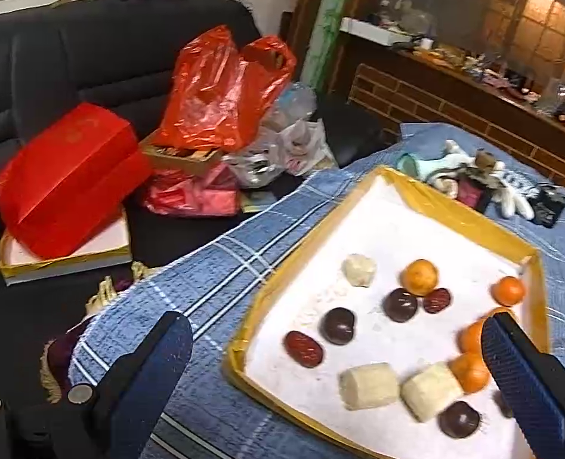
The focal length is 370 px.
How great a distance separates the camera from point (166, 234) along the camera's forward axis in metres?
0.783

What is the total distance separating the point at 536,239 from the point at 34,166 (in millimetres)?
933

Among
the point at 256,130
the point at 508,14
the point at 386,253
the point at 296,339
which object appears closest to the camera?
the point at 296,339

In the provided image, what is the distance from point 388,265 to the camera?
0.351 metres

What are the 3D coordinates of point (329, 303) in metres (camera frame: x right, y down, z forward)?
(0.038, 0.061, 0.297)

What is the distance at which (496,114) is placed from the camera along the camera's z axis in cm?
112.5

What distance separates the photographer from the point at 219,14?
1173 mm

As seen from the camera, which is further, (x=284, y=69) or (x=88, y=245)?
(x=284, y=69)

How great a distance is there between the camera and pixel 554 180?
1.090 m

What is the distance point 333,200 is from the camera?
0.417m

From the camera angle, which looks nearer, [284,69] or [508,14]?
[284,69]

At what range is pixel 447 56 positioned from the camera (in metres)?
1.229

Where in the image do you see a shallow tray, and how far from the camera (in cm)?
[280, 280], 26.6 cm

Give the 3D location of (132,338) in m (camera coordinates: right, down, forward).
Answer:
(-0.100, 0.071, 0.220)

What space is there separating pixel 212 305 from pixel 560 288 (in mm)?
428

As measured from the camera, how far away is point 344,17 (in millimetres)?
1326

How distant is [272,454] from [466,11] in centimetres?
160.8

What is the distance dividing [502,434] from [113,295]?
308mm
